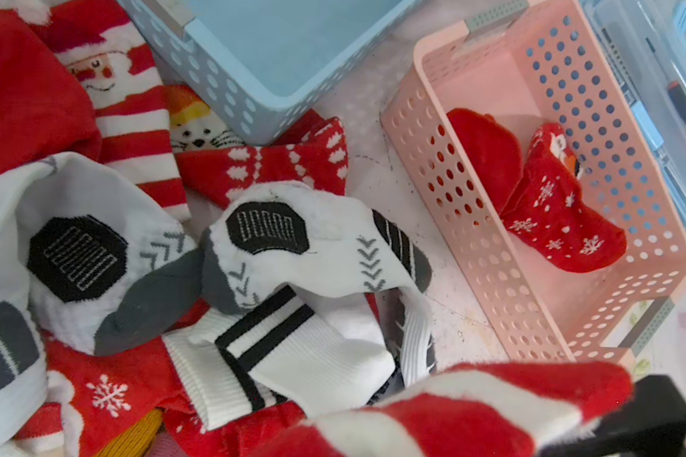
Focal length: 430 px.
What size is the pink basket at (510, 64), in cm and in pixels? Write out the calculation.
True span ≈ 29.5 cm
Opposite edges: (460, 21), (629, 365)
Span in the image = √((629 − 460)² + (365 − 21)²) = 383 px
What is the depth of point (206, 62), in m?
0.260
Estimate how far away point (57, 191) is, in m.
0.229
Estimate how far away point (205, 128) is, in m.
0.312
